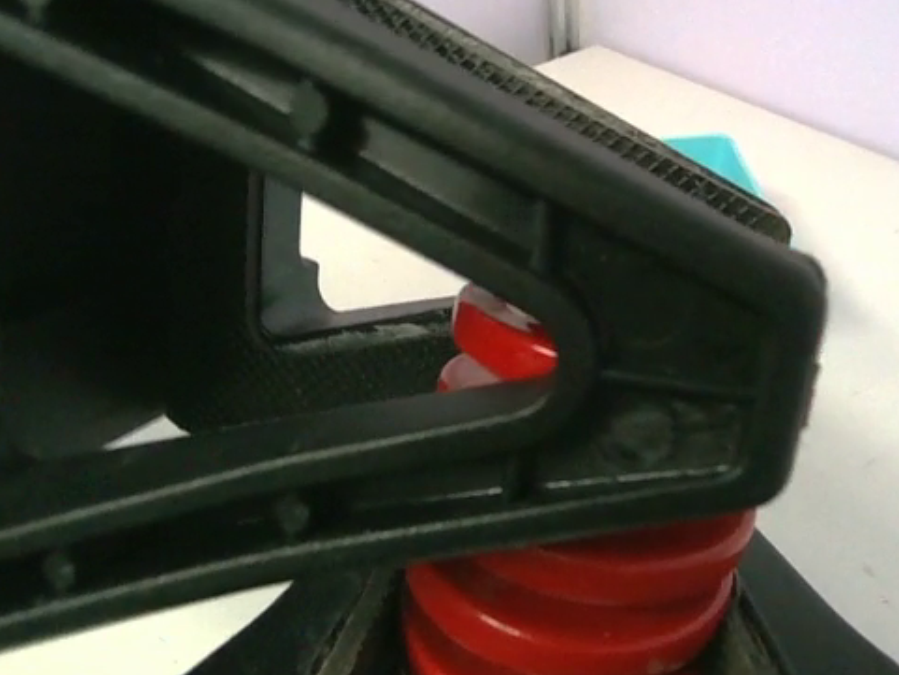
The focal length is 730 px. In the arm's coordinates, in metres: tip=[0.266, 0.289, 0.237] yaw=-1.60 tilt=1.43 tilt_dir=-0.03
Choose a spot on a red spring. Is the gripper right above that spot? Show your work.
Red spring: pixel (593, 625)
Going straight down, the gripper lands: below the image
Error right in the image ~ 0.006 m
Error up in the image ~ -0.028 m, after correcting for the viewing angle (in raw pixels, the point is above the landing spot)
Image right, in the arm's axes = (cos(yaw), sin(yaw)) = (cos(-1.60), sin(-1.60)) = (-0.029, -1.000)
Image up, in the arm's axes = (-sin(yaw), cos(yaw)) = (1.000, -0.029)
Move = error right * image right + error up * image up = 0.006 * (-0.029, -1.000) + (-0.028) * (1.000, -0.029) = (-0.028, -0.005) m
Goal = tip + move = (0.266, 0.289) + (-0.028, -0.005) = (0.238, 0.284) m
Distance to move = sqrt((-0.028)**2 + (-0.005)**2) = 0.028 m
Lined up (within 0.02 m)? 0.028 >= 0.02, so no
